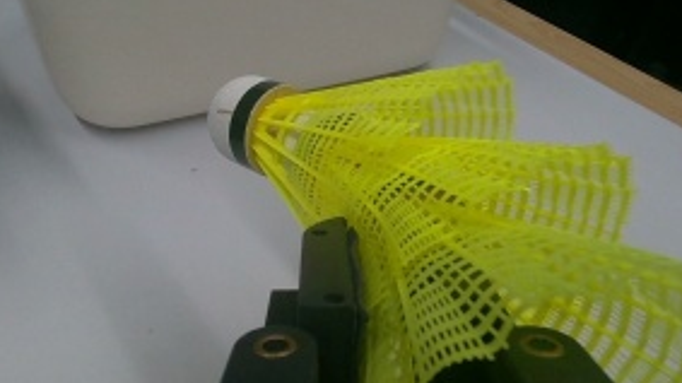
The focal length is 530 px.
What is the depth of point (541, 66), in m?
0.383
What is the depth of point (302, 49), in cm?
28.8
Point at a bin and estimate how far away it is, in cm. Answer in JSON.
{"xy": [242, 13], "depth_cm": 25.6}
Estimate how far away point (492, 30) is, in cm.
41.8
